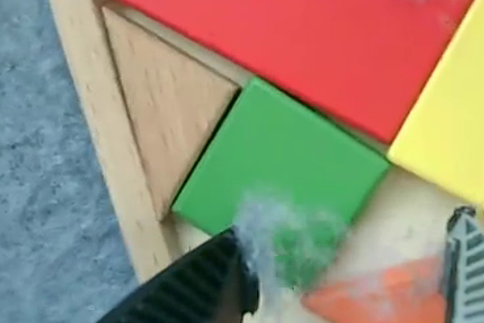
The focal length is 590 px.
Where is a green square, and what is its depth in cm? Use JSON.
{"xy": [274, 147], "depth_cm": 12.7}
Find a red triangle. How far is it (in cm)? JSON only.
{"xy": [341, 8], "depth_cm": 12.2}
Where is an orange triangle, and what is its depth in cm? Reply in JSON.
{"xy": [391, 310], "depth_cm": 12.8}
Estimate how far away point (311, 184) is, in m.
0.126
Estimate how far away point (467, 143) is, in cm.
12.2
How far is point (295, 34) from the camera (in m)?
0.124
